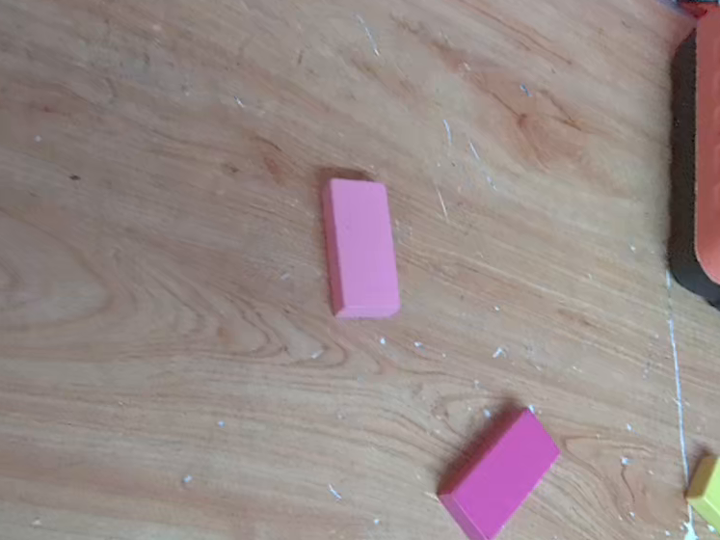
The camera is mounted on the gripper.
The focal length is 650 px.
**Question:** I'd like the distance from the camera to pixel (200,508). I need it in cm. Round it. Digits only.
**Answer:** 25

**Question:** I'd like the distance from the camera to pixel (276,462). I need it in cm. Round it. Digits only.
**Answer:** 27

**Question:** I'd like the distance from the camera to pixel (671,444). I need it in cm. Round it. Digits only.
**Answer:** 35

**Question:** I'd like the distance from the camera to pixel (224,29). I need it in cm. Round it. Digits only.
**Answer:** 33

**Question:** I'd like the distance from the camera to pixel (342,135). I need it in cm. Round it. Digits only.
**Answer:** 34

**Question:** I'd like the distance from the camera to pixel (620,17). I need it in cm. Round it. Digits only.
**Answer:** 45

